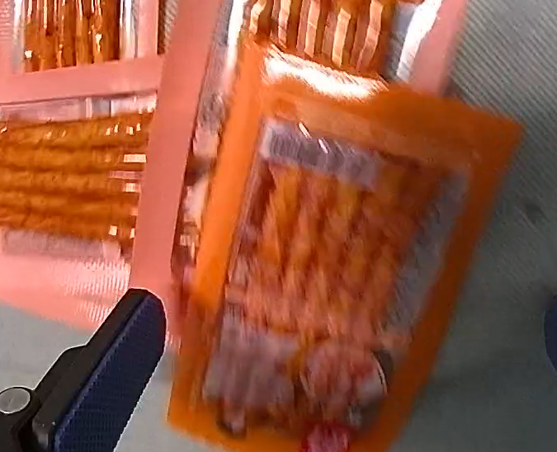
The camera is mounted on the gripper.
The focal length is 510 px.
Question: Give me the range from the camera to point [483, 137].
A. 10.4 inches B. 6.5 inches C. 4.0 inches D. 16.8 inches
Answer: C

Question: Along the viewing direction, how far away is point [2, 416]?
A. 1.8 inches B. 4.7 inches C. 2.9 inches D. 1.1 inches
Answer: C

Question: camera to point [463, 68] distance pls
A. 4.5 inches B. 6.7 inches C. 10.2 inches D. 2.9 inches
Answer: A

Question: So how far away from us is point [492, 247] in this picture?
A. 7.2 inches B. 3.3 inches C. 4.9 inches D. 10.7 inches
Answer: C

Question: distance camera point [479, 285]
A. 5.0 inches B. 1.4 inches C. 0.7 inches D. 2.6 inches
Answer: A

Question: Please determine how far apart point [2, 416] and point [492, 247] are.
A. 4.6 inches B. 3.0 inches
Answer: A

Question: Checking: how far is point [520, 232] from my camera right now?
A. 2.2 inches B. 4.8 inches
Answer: B

